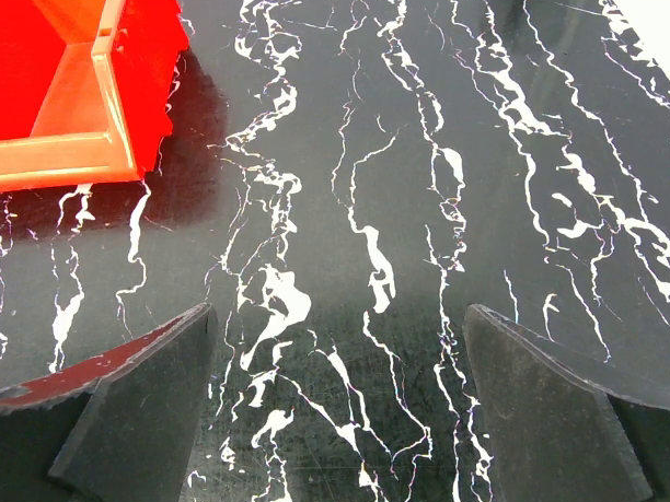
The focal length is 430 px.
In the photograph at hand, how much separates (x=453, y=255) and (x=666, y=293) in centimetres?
10.5

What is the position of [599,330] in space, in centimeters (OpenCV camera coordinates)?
(12.8, 3.9, 20.2)

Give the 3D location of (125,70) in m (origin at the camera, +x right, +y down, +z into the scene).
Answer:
(-0.116, -0.100, 0.240)

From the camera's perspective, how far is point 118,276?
251 mm

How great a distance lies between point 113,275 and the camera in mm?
252

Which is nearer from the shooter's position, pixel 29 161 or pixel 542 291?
pixel 542 291

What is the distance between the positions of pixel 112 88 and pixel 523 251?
23.6 cm

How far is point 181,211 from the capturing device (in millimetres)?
268

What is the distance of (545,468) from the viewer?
0.288 ft

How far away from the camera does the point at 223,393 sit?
211 mm

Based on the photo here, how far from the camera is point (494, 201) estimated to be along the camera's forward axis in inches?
9.58

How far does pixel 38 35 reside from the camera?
331 mm

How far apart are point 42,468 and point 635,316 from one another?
0.775ft

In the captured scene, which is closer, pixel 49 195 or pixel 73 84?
pixel 49 195

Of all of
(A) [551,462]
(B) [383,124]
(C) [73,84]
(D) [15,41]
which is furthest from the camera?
(C) [73,84]

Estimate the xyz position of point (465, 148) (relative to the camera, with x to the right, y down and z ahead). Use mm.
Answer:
(81, -64, 264)

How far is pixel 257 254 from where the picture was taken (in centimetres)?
24.6

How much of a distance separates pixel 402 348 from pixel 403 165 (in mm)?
114

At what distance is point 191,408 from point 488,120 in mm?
241

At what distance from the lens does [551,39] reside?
0.988ft

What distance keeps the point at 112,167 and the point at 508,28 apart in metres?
0.287

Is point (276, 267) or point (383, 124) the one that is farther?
point (383, 124)

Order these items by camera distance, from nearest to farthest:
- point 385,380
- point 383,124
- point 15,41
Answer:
point 385,380 → point 383,124 → point 15,41
